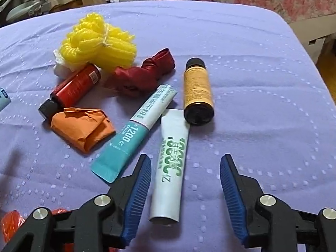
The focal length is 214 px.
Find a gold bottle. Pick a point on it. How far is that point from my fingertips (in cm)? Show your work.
Where the fingertips would meet: pixel (187, 166), depth: about 12.9 cm
Gold bottle: pixel (197, 91), depth: about 16.4 cm
Forward = object depth - fingertip depth = 16.4 - 12.9 = 3.5 cm
Right of the fingertips: about 0.8 cm
Down from the fingertips: about -4.9 cm
Straight-line distance = sqrt(forward^2 + right^2 + down^2) = sqrt(3.5^2 + 0.8^2 + (-4.9)^2) = 6.1 cm
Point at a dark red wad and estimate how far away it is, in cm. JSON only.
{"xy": [144, 75], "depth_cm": 17.5}
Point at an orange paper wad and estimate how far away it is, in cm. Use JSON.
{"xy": [83, 128], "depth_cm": 15.0}
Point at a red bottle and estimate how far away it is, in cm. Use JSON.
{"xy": [73, 91], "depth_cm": 17.8}
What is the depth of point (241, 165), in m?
0.14
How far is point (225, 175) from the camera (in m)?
0.11
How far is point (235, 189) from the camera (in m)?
0.09
